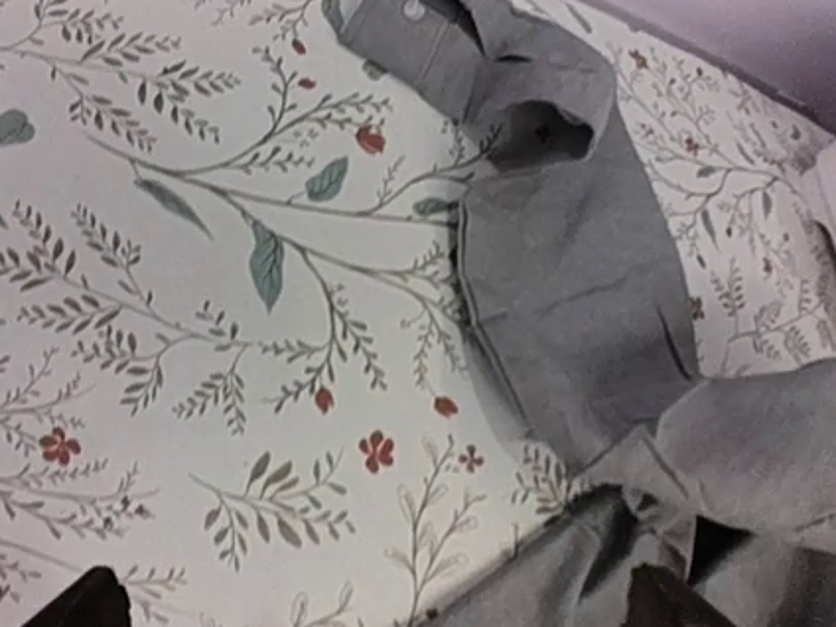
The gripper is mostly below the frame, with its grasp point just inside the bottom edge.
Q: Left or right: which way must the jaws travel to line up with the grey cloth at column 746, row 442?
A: right
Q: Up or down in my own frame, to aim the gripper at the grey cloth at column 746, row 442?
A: down
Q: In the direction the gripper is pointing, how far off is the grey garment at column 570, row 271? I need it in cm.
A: 24.4 cm
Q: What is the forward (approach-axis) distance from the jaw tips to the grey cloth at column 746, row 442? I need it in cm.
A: 12.9 cm
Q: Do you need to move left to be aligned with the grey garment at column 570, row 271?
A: no
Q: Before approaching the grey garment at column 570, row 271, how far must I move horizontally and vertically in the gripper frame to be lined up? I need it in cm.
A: 10.0 cm right, 6.0 cm down
